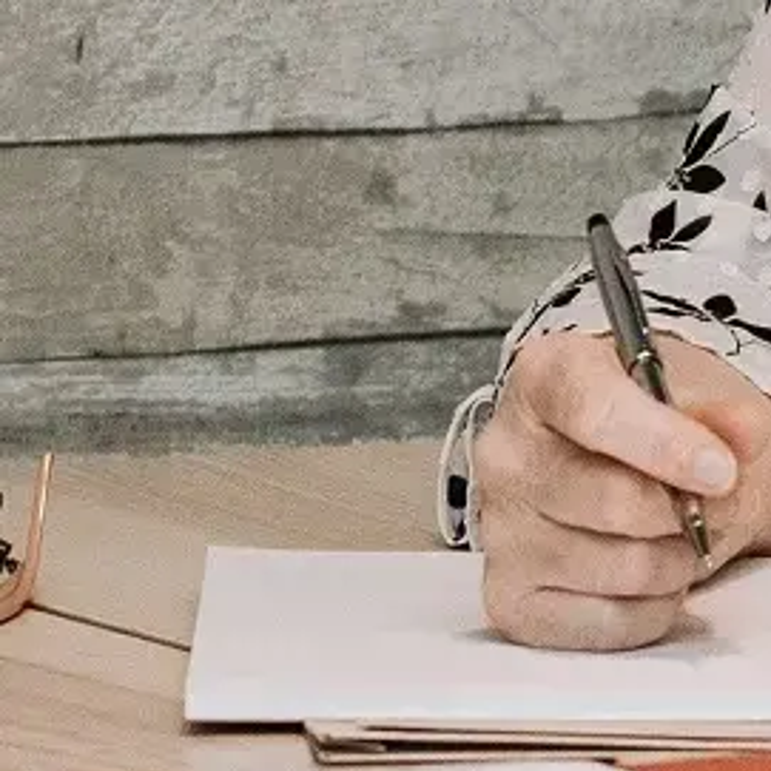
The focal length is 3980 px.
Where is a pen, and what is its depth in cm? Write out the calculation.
Pixel: (638, 351)
Edge pixels: (593, 214), (709, 567)
Apparent size = sqrt((709 - 593)^2 + (567 - 214)^2) = 372 px
Real size: about 11.7 cm
Distance from the camera = focal length * real size / apparent size = 3980 * 11.7 / 372 = 125.2 cm
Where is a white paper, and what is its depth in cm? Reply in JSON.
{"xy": [476, 675], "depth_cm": 117.0}
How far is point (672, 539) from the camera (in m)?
1.235
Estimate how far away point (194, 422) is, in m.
1.650
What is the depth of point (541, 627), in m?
1.214
